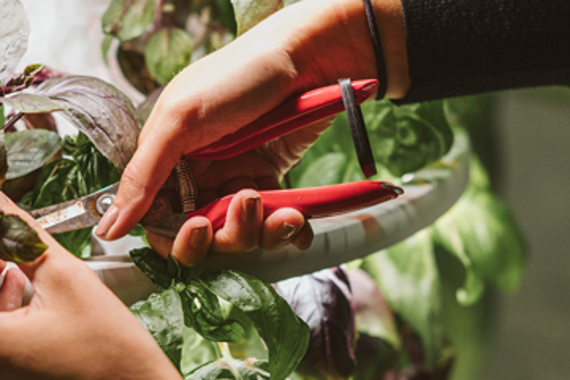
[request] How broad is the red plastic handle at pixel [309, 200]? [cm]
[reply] 1.3 cm
